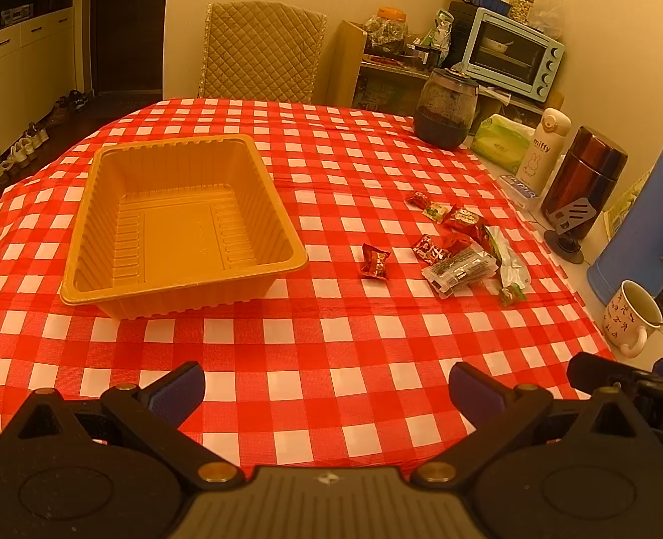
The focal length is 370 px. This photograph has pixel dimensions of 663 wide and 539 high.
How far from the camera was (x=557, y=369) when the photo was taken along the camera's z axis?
0.37 metres

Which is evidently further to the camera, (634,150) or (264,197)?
(634,150)

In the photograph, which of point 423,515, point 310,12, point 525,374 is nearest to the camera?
point 423,515

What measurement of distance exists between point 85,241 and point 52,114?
112.22 inches

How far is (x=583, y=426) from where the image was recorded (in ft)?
0.22

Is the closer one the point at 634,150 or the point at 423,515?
the point at 423,515

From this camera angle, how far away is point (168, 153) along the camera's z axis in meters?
0.46

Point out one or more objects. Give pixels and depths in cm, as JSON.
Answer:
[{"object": "empty orange plastic tray", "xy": [87, 237], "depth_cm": 30.9}]

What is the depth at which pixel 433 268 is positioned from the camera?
439 millimetres

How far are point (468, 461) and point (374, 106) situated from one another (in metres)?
1.71

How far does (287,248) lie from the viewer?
0.34 metres

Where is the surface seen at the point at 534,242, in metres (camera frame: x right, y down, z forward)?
(0.340, -0.046, 0.559)

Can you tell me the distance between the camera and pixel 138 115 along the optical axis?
25.77 inches

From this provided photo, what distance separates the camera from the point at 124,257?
14.71 inches

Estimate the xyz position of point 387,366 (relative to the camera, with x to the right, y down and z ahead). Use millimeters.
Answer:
(53, 91, 341)

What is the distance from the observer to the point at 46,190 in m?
0.42

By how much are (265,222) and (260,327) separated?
11.5 cm

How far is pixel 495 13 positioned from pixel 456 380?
149.8 centimetres
